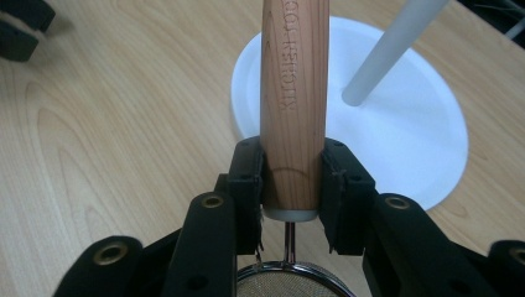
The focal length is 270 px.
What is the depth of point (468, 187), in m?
0.221
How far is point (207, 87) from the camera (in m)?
0.228
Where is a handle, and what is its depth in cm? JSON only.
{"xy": [294, 66], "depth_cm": 9.0}
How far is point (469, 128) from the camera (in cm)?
25.2
